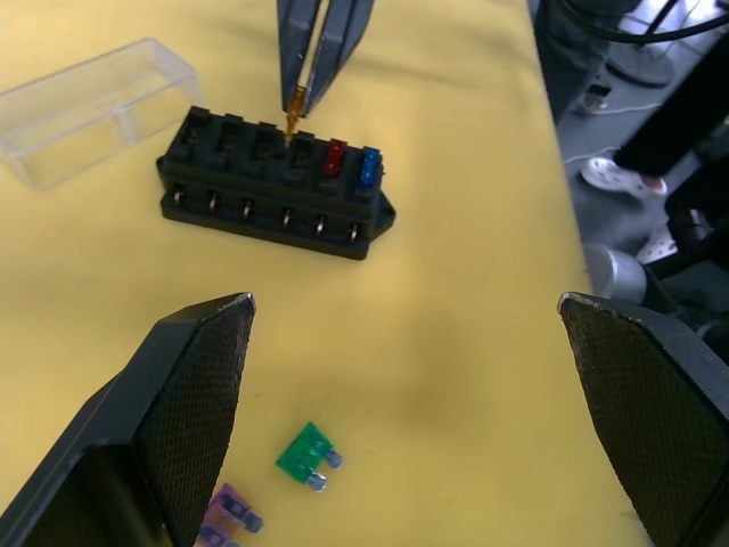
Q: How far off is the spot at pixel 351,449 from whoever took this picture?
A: around 15.3 cm
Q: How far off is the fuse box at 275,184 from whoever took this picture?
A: around 18.2 cm
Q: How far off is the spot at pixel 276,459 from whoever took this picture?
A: around 14.7 cm
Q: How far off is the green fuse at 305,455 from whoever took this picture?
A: around 14.6 cm
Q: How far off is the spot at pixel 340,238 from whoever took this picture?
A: around 19.5 cm
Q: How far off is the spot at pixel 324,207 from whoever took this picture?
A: around 18.7 cm
